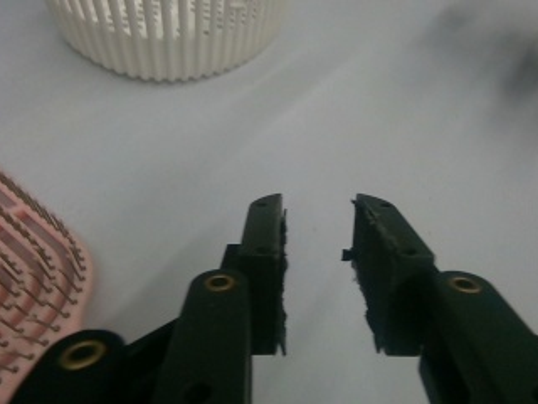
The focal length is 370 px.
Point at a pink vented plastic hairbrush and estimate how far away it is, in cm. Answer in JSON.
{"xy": [10, 270], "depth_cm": 13.4}
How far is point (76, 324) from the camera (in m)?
0.14
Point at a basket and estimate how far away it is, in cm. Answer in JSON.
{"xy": [157, 39], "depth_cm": 18.5}
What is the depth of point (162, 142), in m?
0.19
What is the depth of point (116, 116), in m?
0.20
